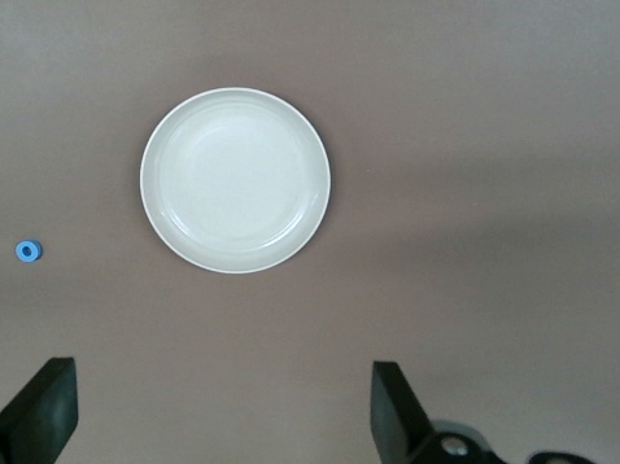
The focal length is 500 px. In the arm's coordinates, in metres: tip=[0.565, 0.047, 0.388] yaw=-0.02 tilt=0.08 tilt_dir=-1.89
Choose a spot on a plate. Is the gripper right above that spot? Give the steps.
Plate: pixel (236, 167)
Spot straight below the gripper: (255, 178)
Gap right in the picture ≈ -0.020 m
Gap up in the picture ≈ 0.012 m
Picture right, in the arm's axes = (cos(yaw), sin(yaw)) = (cos(-0.02), sin(-0.02)) = (1.000, -0.020)
Picture up, in the arm's axes = (-sin(yaw), cos(yaw)) = (0.020, 1.000)
Move = gap right * picture right + gap up * picture up = -0.020 * (1.000, -0.020) + 0.012 * (0.020, 1.000) = (-0.020, 0.012) m
New position = tip + move = (0.565, 0.047) + (-0.020, 0.012) = (0.545, 0.059) m
Length of the move = sqrt((-0.020)^2 + 0.012^2) = 0.023 m
Lined up (within 0.02 m)? 0.023 >= 0.02, so no
